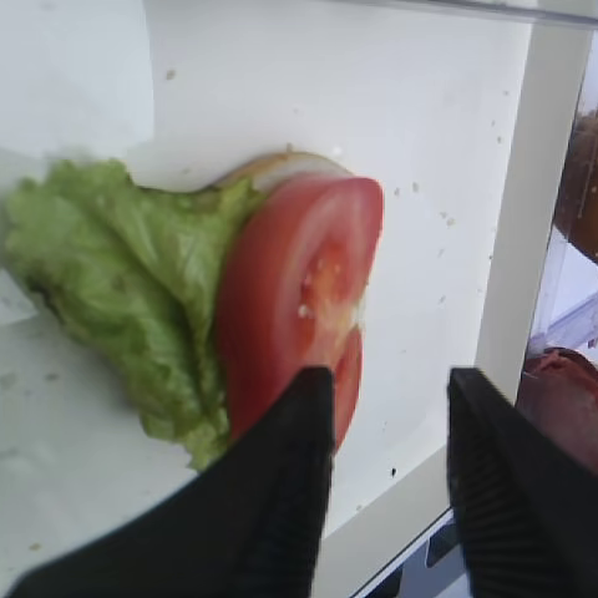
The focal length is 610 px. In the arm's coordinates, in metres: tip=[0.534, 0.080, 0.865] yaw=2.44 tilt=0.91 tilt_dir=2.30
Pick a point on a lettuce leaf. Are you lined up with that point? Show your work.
Lettuce leaf: pixel (125, 258)
Spot straight below the gripper: (252, 338)
Gap right in the image ~ -0.013 m
Gap up in the image ~ 0.019 m
Image right, in the arm's axes = (cos(yaw), sin(yaw)) = (cos(2.44), sin(2.44)) = (-0.764, 0.645)
Image up, in the arm's axes = (-sin(yaw), cos(yaw)) = (-0.645, -0.764)
Move = gap right * image right + gap up * image up = -0.013 * (-0.764, 0.645) + 0.019 * (-0.645, -0.764) = (-0.002, -0.023) m
Target = tip + move = (0.534, 0.080) + (-0.002, -0.023) = (0.532, 0.057) m
Distance to move = sqrt((-0.002)**2 + (-0.023)**2) = 0.023 m
Lined up (within 0.02 m)? 0.023 >= 0.02, so no
